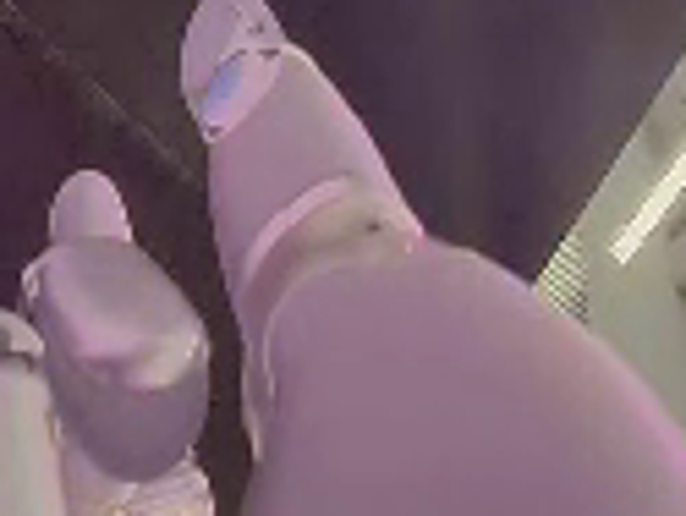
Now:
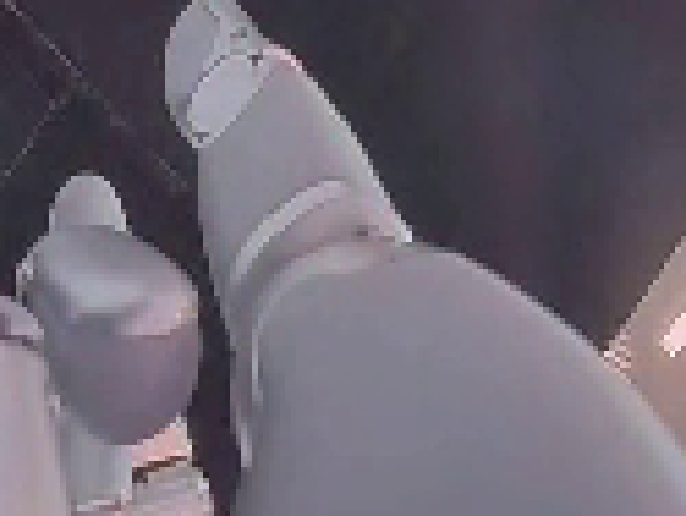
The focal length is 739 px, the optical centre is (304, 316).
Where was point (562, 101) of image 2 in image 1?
[500, 12]
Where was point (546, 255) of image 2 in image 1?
[488, 165]
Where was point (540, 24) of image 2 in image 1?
out of view
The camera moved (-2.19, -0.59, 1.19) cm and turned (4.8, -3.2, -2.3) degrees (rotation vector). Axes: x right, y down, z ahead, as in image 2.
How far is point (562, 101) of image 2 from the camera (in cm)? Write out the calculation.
Same point in image 1: (500, 12)
Lens distortion: too large to triangulate
Depth: about 118.8 cm
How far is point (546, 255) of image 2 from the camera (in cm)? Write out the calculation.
Same point in image 1: (488, 165)
Lens distortion: too large to triangulate
Depth: about 130.9 cm
